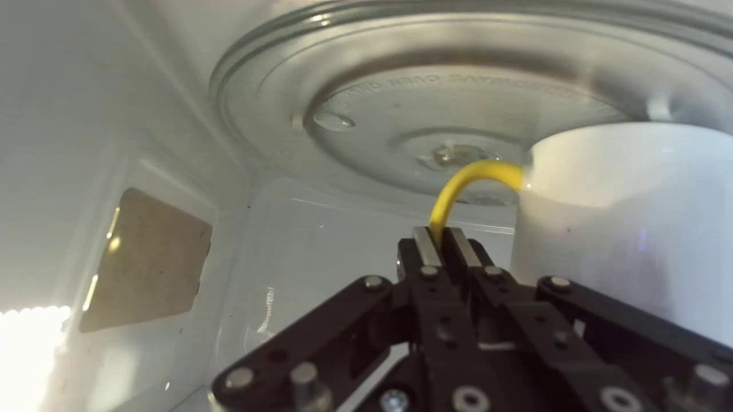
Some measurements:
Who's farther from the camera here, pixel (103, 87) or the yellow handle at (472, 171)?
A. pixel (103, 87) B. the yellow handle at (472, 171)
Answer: B
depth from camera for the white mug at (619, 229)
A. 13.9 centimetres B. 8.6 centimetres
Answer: A
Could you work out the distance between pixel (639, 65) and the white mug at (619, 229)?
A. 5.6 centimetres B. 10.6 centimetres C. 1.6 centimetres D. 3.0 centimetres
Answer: A
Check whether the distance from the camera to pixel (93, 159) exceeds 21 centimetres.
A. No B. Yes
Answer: A
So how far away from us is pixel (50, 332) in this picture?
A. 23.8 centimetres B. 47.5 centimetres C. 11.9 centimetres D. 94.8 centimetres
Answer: C
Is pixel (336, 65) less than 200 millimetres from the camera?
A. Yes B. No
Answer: A
